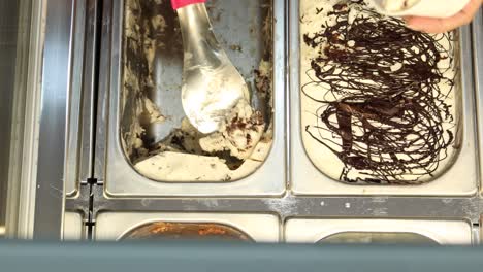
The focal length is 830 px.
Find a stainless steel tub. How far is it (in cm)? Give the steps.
Pixel: (378, 229)
Edges: (285, 229), (471, 231)
Apparent size = √((471 − 285)² + (231 − 229)²) = 186 px
Actual size ≈ 16.5 cm
Distance = focal length × actual size ÷ apparent size = 830 × 16.5 ÷ 186 = 73.6 cm
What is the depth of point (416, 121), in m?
0.760
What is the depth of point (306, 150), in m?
0.758
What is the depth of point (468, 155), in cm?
74.0
